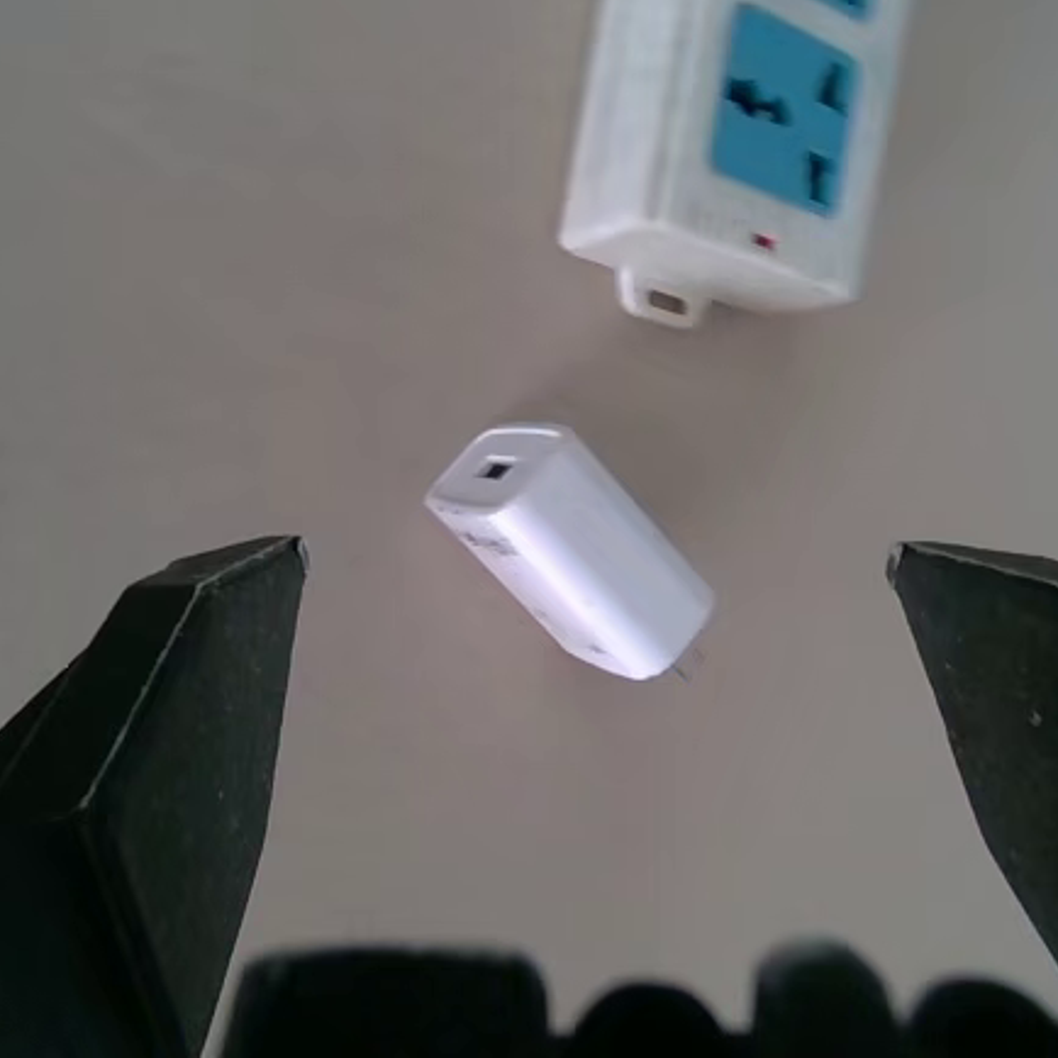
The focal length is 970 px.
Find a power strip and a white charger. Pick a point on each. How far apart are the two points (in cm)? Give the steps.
Power strip: pixel (756, 3), depth: about 18.8 cm
White charger: pixel (527, 498), depth: about 17.5 cm
Offset in the image plane: about 10.7 cm
Depth offset = 18.8 - 17.5 = 1.3 cm
Total distance = sqrt(offset in the image plane^2 + depth offset^2) = sqrt(10.7^2 + 1.3^2) = 10.8 cm
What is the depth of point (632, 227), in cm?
18.8
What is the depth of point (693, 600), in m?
0.196
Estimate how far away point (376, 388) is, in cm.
20.1
